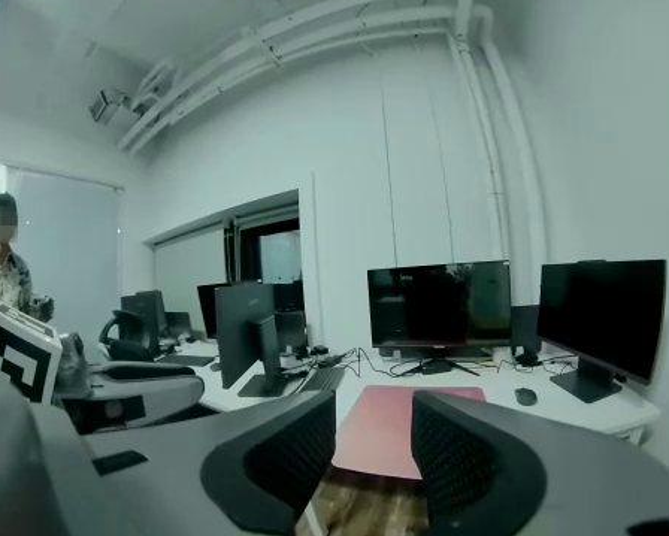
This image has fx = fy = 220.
Less than 0.9 meters between the lens and the surface at column 341, row 170? True or false? -> false
Who's farther from the camera here, the surface at column 418, row 200 or the surface at column 287, row 421? -> the surface at column 418, row 200
Depth reading at the surface at column 433, row 105? -> 1.10 meters
Tell me which of the surface at column 268, row 94 and the surface at column 209, row 360 is more distant from the lens. -> the surface at column 268, row 94
Where along the depth axis is the surface at column 209, row 187, counting from the camera? -> 1.85 meters
Compute the norm of the vector from the surface at column 341, row 170 to the surface at column 433, row 105. -> 0.70 meters
